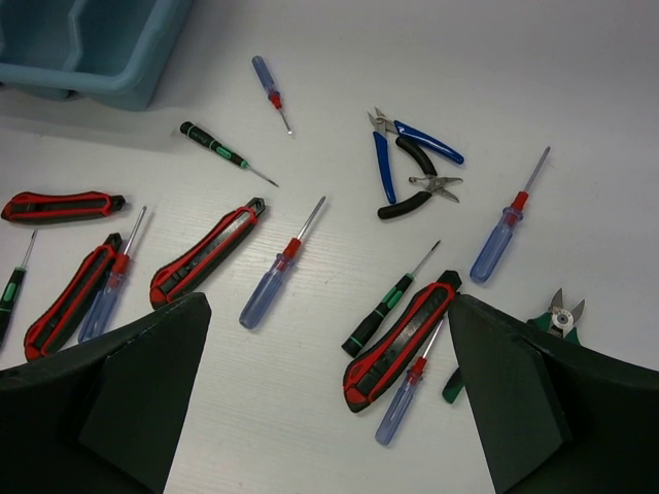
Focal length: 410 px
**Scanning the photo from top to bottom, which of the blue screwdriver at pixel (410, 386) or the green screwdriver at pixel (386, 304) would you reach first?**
The green screwdriver.

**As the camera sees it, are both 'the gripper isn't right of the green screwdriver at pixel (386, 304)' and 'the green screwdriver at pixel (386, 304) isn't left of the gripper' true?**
Yes.

